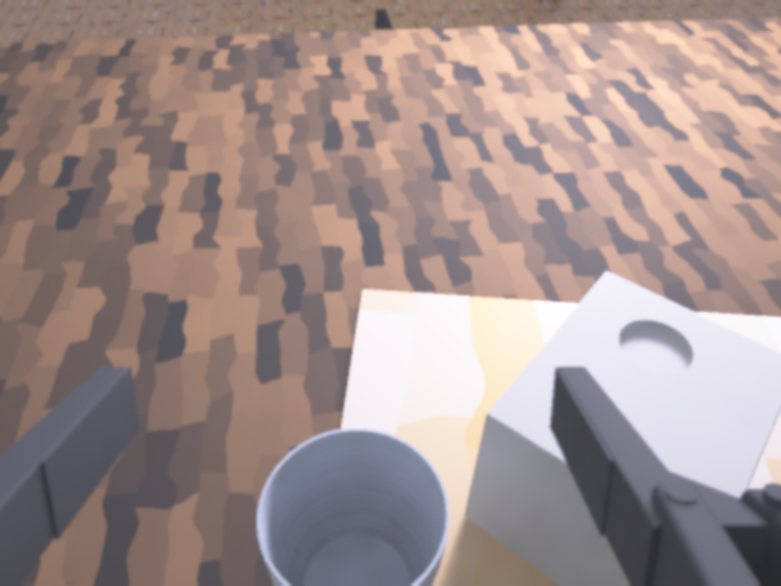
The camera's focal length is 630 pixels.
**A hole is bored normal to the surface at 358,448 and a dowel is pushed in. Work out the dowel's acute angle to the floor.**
2°

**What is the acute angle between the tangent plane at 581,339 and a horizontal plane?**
0°

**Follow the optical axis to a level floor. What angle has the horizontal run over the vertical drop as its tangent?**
46°

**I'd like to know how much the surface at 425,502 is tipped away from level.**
86°

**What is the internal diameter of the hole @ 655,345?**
0.029 m

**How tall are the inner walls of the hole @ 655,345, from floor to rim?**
0.005 m

